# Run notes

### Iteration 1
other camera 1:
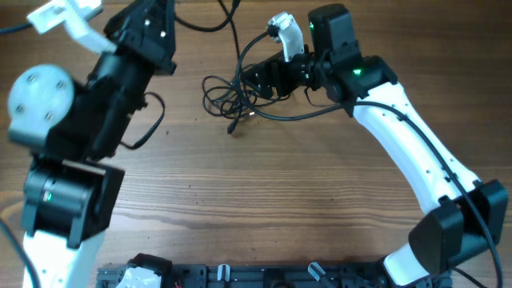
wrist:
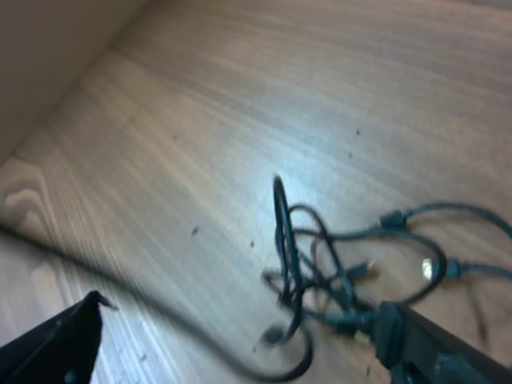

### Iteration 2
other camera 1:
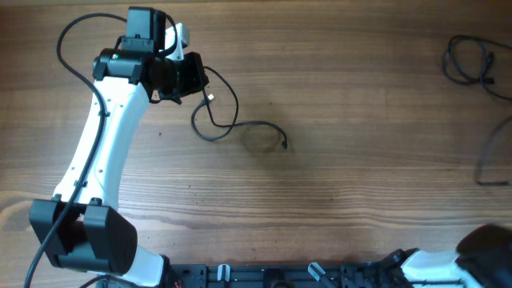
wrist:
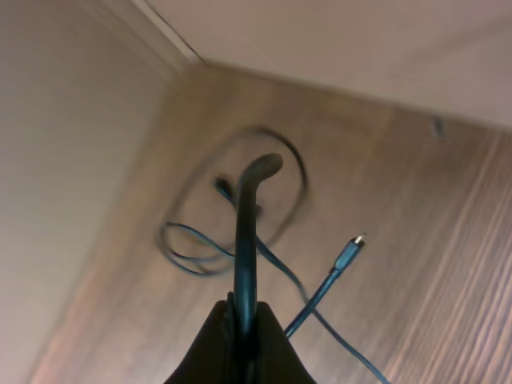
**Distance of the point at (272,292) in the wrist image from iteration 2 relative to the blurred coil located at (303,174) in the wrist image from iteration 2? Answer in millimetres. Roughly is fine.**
163

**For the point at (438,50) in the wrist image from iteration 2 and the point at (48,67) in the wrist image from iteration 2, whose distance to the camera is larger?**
point at (48,67) in the wrist image from iteration 2

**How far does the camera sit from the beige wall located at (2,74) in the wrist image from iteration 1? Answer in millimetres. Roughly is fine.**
638

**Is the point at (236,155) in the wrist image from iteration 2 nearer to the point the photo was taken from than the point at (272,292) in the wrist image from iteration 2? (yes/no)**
no

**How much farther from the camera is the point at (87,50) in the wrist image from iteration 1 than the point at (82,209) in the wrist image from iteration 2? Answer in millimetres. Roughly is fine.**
135

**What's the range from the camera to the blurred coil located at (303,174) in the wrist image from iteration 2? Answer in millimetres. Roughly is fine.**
477

